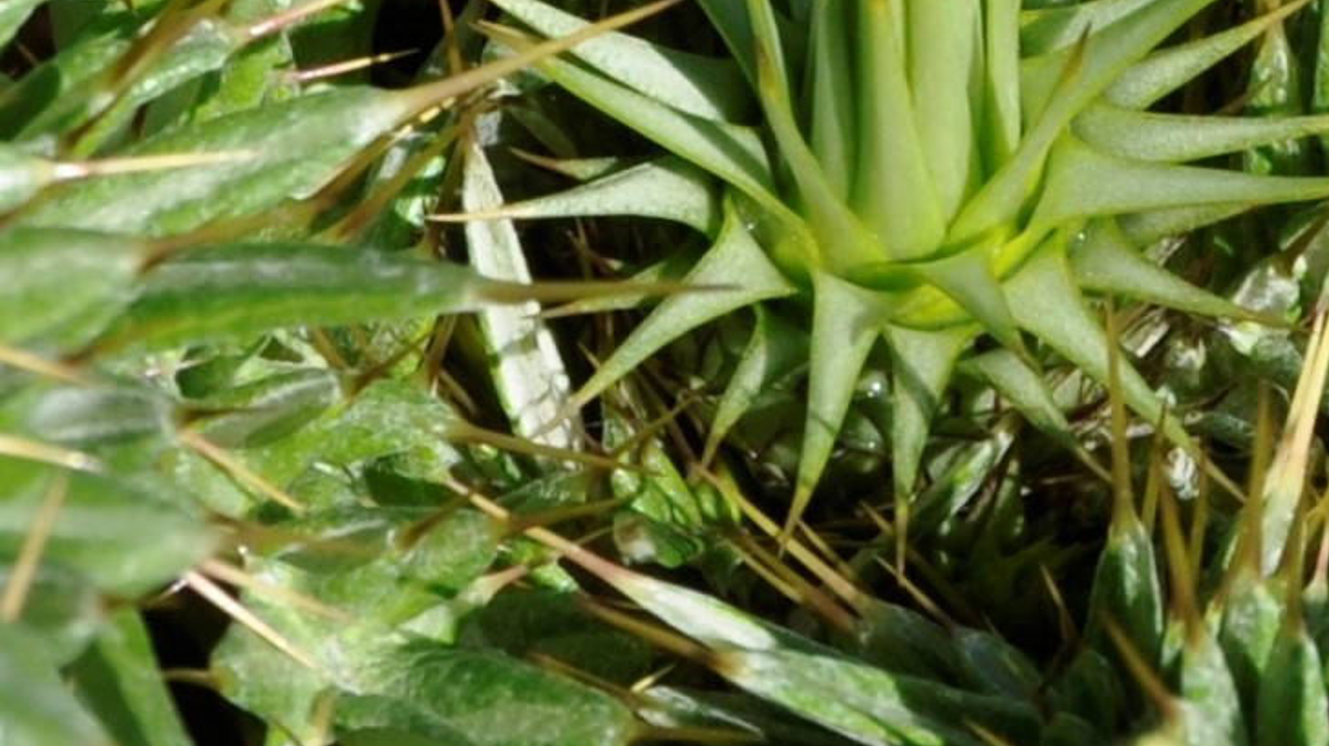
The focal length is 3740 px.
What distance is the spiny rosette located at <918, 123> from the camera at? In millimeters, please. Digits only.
281
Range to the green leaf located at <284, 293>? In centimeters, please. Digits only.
25.2
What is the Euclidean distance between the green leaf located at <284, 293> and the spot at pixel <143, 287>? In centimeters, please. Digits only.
1.1
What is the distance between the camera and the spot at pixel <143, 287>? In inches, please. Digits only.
10.1
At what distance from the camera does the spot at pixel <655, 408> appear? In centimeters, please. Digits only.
31.4
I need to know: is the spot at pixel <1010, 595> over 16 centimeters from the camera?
Yep.
